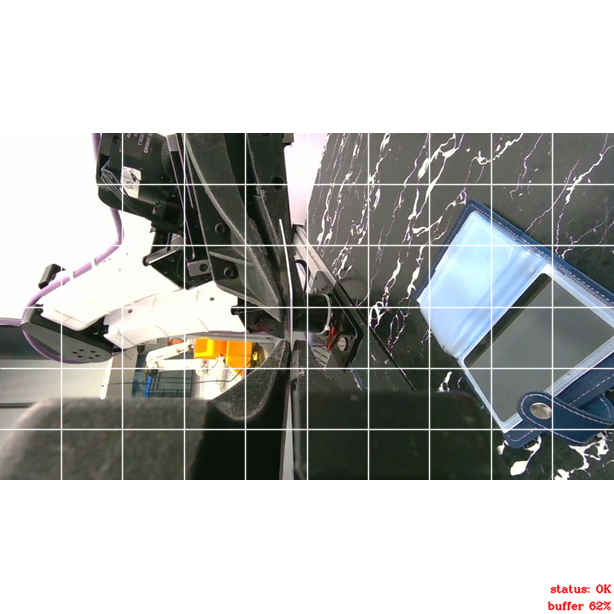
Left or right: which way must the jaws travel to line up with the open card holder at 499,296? right
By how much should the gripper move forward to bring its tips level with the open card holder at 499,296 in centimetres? roughly 6.3 cm
